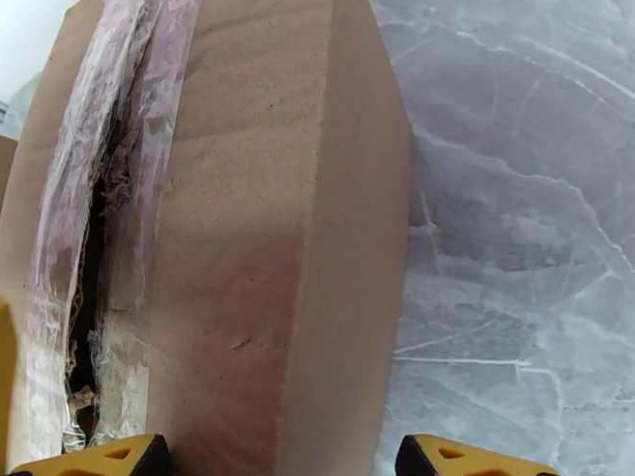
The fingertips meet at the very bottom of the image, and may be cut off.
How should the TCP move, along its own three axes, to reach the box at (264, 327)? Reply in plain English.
The fingertips need to go 0.2 in to the left, 1.4 in up and 0.3 in forward.
